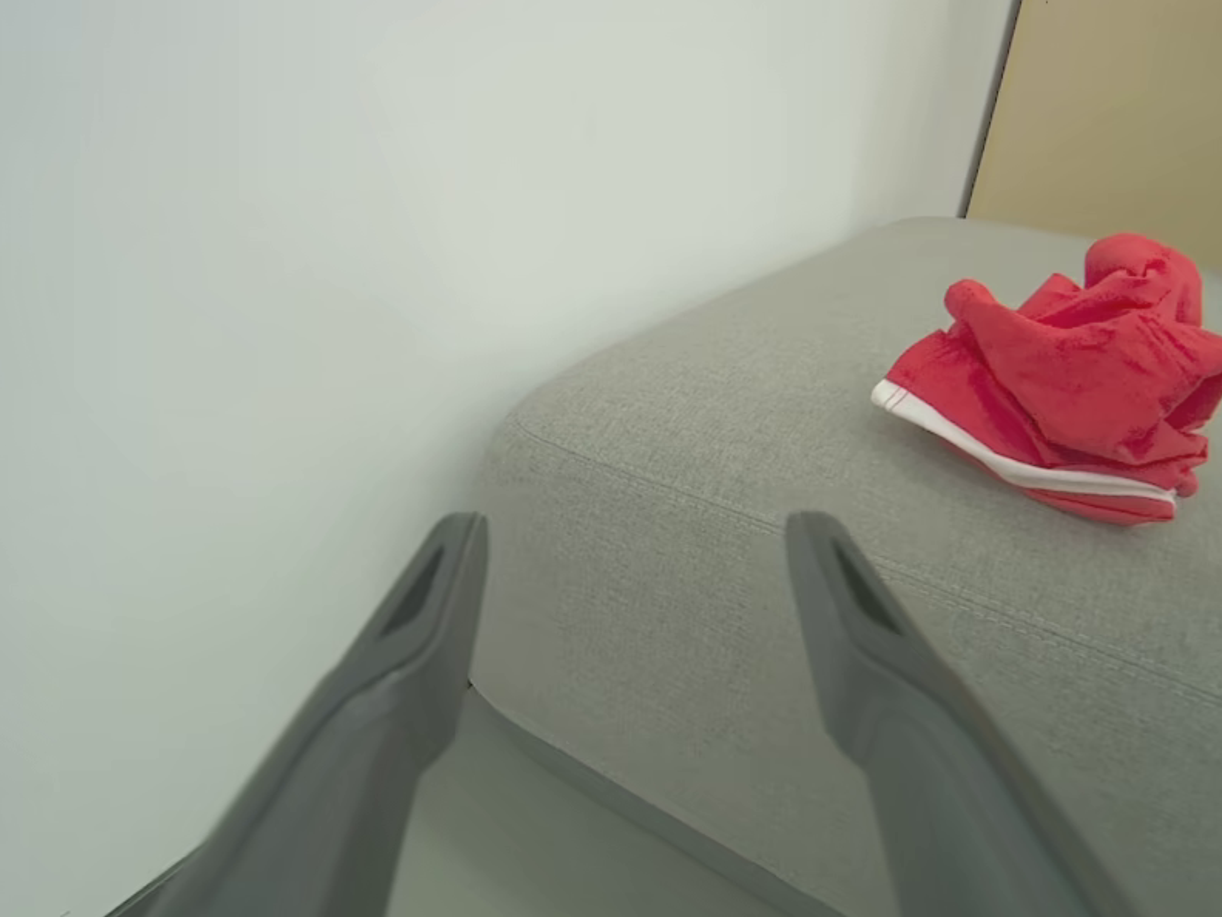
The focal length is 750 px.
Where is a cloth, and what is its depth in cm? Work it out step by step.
Location: (1080, 377)
Edges: (956, 283), (1198, 431)
Size in the image = √((1198 − 956)² + (431 − 283)²) = 284 px
True size ≈ 13.0 cm
Distance = focal length × true size ÷ size in the image = 750 × 13.0 ÷ 284 = 34.3 cm
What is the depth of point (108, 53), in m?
0.305
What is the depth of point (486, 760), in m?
0.618
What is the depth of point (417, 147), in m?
0.454
